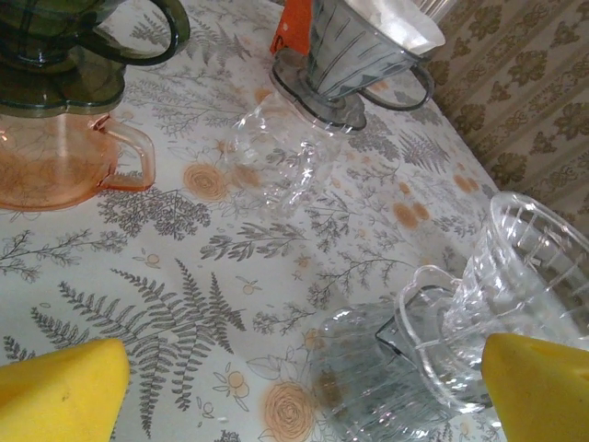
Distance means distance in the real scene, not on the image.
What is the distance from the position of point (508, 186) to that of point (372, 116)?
369 millimetres

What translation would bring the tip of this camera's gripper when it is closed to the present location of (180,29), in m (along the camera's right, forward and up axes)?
(-0.052, 0.060, 0.117)

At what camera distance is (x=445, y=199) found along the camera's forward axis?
0.544 metres

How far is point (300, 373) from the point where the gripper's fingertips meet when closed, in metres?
0.184

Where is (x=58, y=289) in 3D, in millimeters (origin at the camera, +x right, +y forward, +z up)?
(-142, 210, -40)

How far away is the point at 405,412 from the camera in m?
0.213

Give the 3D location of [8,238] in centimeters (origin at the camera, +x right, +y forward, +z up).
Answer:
(-17.2, 21.1, -1.0)

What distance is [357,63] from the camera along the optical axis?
0.248 meters

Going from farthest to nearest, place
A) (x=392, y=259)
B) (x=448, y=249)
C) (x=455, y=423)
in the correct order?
1. (x=448, y=249)
2. (x=392, y=259)
3. (x=455, y=423)

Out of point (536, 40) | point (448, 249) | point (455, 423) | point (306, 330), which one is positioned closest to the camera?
point (306, 330)

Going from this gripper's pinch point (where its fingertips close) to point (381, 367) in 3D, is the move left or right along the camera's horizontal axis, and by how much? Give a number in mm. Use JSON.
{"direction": "right", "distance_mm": 50}

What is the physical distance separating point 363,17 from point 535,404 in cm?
21.9

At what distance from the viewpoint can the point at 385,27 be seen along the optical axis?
22.1cm

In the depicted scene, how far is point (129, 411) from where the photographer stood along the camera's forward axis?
19.5 centimetres

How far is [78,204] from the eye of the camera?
244mm

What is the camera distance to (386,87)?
675 mm

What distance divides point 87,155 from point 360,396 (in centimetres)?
23.0

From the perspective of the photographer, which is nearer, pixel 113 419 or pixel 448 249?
pixel 113 419

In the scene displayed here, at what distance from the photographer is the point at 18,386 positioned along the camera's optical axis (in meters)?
0.070

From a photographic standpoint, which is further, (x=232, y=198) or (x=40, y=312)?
(x=232, y=198)

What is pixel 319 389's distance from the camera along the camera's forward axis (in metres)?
0.262

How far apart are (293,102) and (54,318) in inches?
8.27

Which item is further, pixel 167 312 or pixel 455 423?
pixel 455 423

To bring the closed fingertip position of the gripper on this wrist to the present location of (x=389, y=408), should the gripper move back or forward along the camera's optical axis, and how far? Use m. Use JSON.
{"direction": "forward", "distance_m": 0.124}

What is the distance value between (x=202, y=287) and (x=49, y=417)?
193mm

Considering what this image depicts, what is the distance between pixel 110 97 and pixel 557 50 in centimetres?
78.1

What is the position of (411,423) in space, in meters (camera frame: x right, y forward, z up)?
(0.069, 0.215, -0.122)
